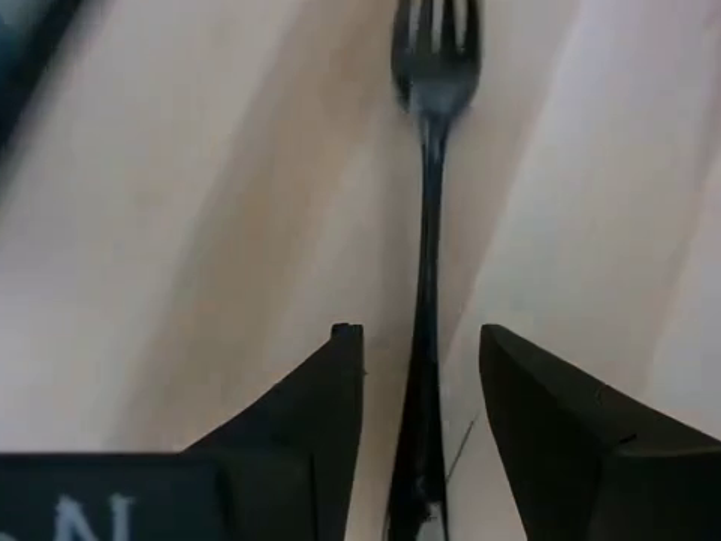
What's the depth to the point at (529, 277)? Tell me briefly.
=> 13 cm.
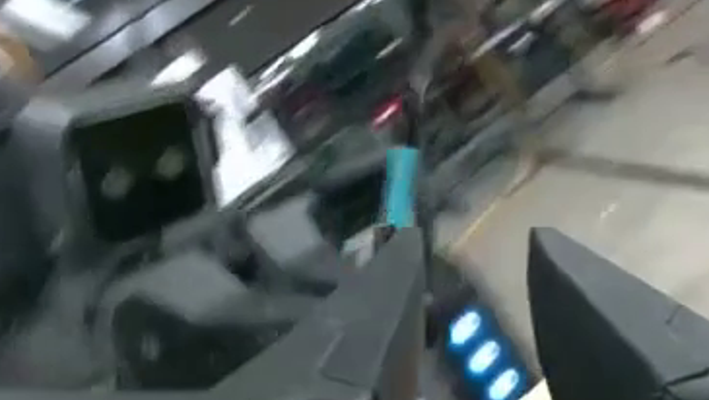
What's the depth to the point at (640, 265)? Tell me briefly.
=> 236 cm.
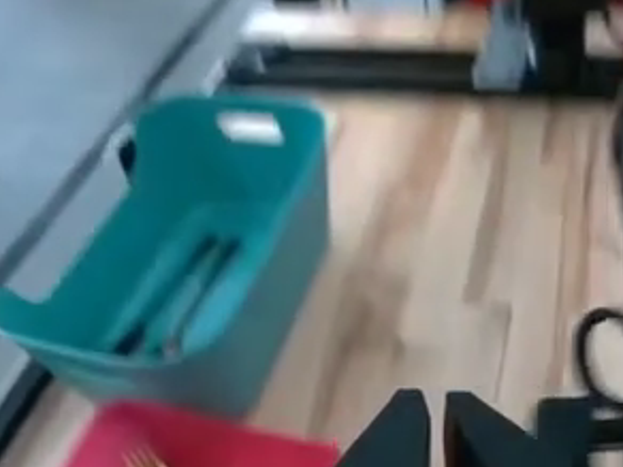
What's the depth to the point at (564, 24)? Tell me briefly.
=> 69 cm.
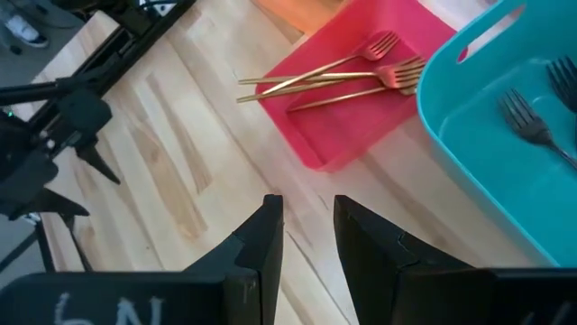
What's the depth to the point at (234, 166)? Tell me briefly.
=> 39 cm.
